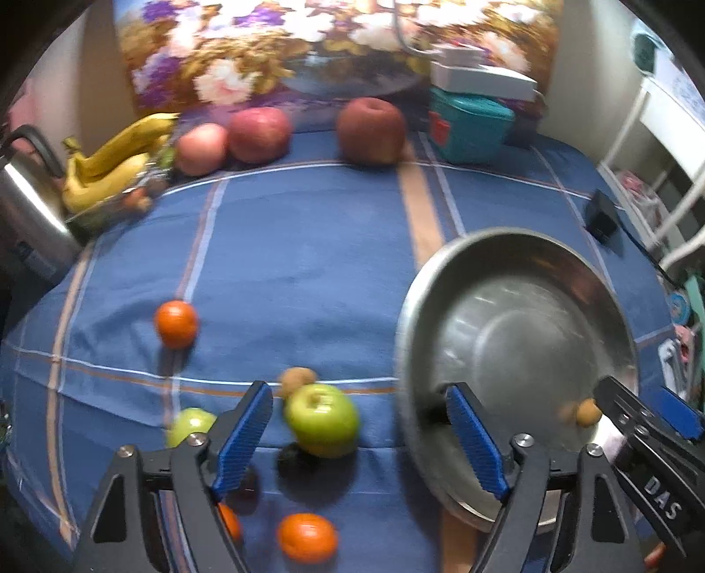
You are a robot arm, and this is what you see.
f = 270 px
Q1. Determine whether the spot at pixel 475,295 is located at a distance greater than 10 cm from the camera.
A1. Yes

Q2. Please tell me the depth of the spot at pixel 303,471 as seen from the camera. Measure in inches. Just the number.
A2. 5.5

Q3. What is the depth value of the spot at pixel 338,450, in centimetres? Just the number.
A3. 13.4

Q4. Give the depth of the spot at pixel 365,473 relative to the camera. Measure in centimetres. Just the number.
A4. 15.0

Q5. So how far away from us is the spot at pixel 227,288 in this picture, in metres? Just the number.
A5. 0.203

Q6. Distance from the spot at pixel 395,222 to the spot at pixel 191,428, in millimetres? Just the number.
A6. 221

